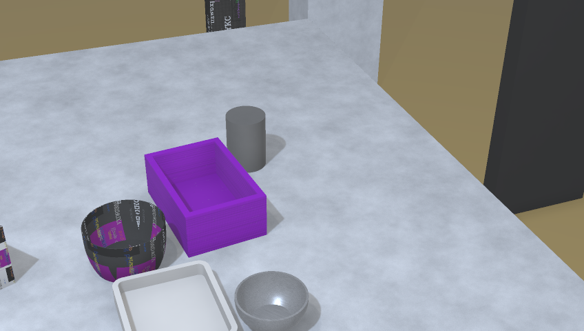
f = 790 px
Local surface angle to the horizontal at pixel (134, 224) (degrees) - 80°
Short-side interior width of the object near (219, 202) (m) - 0.093 meters
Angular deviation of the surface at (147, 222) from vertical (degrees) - 7°
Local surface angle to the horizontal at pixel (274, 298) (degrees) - 43°
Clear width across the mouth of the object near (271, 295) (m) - 0.079 meters
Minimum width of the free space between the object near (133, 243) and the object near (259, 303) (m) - 0.120 meters
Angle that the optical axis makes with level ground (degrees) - 32°
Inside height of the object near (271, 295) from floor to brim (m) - 0.035 meters
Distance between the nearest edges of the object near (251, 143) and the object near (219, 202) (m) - 0.022 meters
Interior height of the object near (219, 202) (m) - 0.055 meters
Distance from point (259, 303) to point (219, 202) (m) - 0.215 meters
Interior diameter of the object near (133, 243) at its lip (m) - 0.100 meters
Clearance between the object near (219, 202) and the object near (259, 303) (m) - 0.110 meters
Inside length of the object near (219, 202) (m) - 0.149 meters
